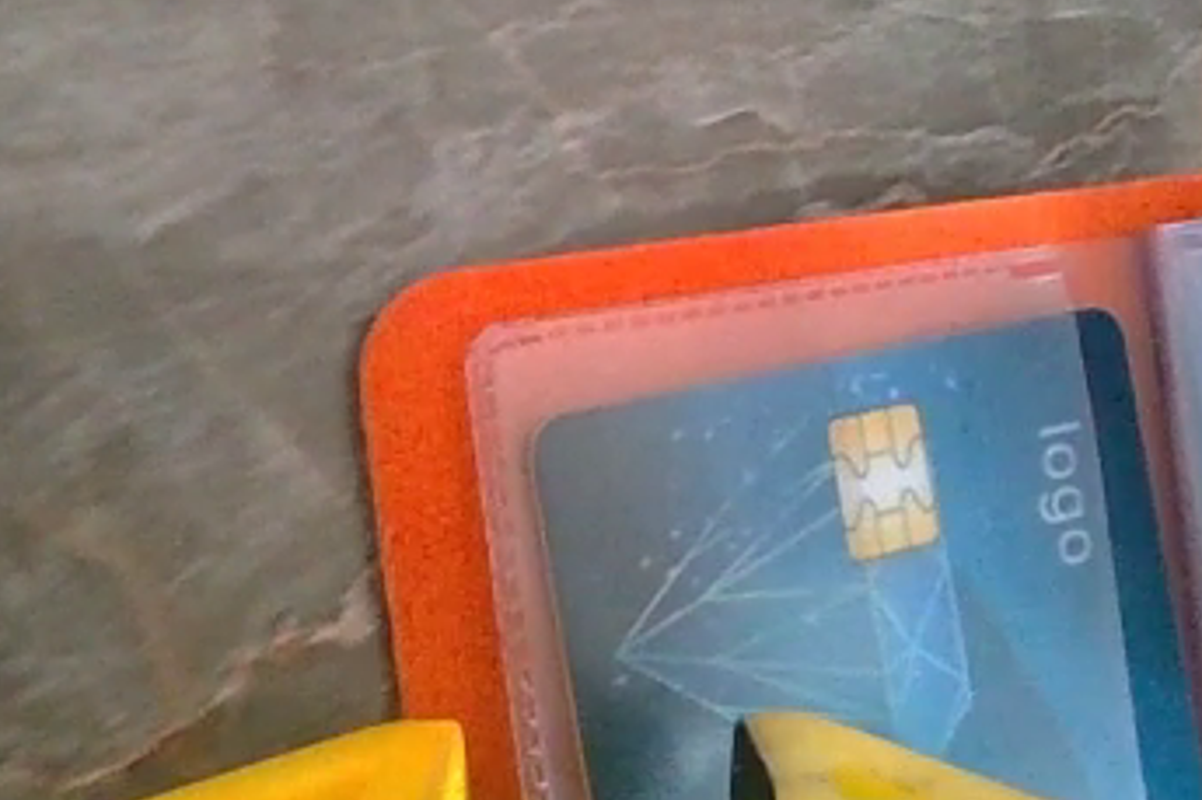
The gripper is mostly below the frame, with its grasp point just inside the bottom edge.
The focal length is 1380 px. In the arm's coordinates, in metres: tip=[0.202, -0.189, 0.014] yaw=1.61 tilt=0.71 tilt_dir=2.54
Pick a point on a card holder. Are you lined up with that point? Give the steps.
Card holder: at (424, 490)
Going straight down, the gripper lands at: (541, 772)
Gap right in the image ≈ -0.009 m
Gap up in the image ≈ 0.020 m
Image right, in the arm's axes = (cos(yaw), sin(yaw)) = (cos(1.61), sin(1.61)) = (-0.039, 0.999)
Image up, in the arm's axes = (-sin(yaw), cos(yaw)) = (-0.999, -0.039)
Move = gap right · image right + gap up · image up = -0.009 · (-0.039, 0.999) + 0.020 · (-0.999, -0.039) = (-0.020, -0.010) m
Goal = tip + move = (0.202, -0.189) + (-0.020, -0.010) = (0.182, -0.199) m
Distance to move = √((-0.020)² + (-0.010)²) = 0.022 m
Lined up (within 0.02 m)? 0.022 ≥ 0.02, so no
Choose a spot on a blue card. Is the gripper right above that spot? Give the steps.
Blue card: at (857, 560)
Going straight down, the gripper lands at: (541, 772)
Gap right in the image ≈ 0.026 m
Gap up in the image ≈ 0.014 m
Image right, in the arm's axes = (cos(yaw), sin(yaw)) = (cos(1.61), sin(1.61)) = (-0.039, 0.999)
Image up, in the arm's axes = (-sin(yaw), cos(yaw)) = (-0.999, -0.039)
Move = gap right · image right + gap up · image up = 0.026 · (-0.039, 0.999) + 0.014 · (-0.999, -0.039) = (-0.015, 0.025) m
Goal = tip + move = (0.202, -0.189) + (-0.015, 0.025) = (0.187, -0.164) m
Distance to move = √((-0.015)² + 0.025²) = 0.029 m
Lined up (within 0.02 m)? 0.029 ≥ 0.02, so no
